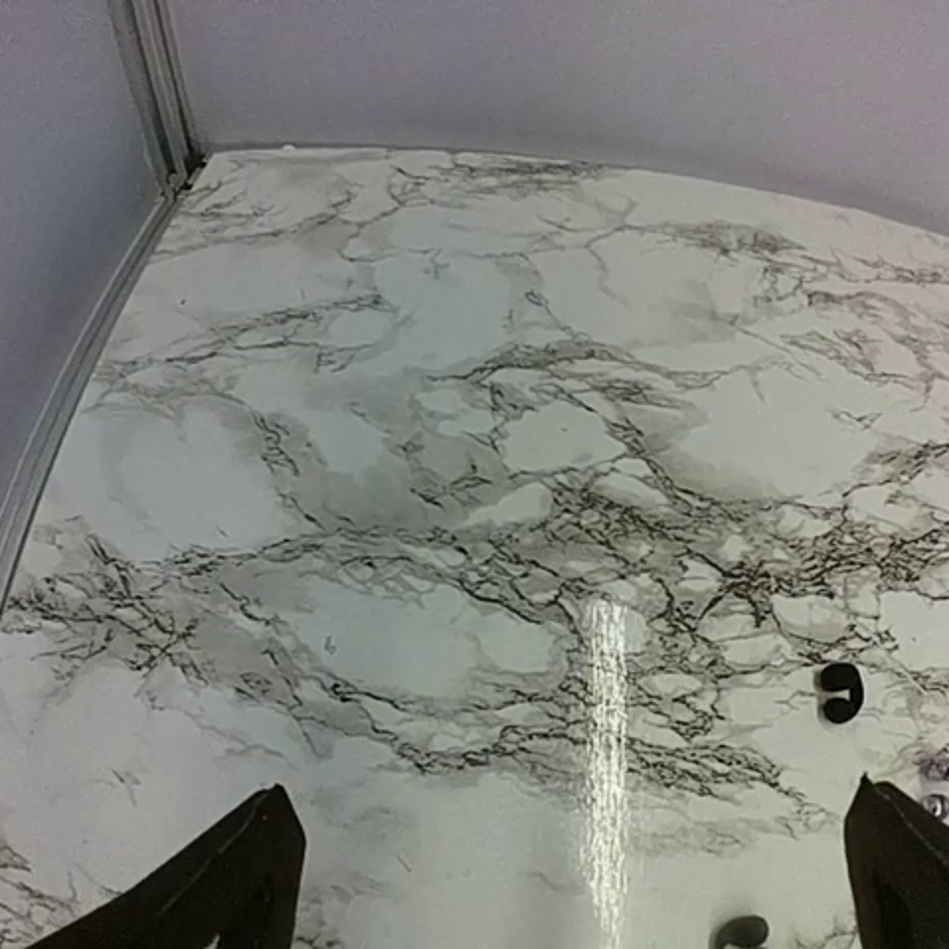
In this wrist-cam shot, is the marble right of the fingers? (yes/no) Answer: No
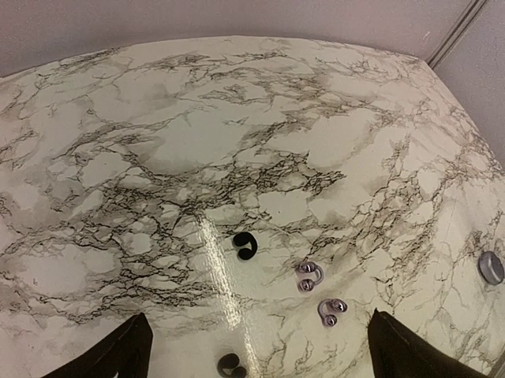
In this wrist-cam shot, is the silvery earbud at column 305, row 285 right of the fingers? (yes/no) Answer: Yes
